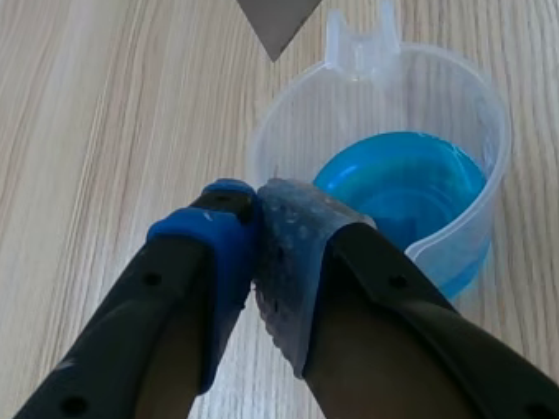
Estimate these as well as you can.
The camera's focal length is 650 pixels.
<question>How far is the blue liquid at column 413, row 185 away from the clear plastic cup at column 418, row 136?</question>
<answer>0.022 m</answer>
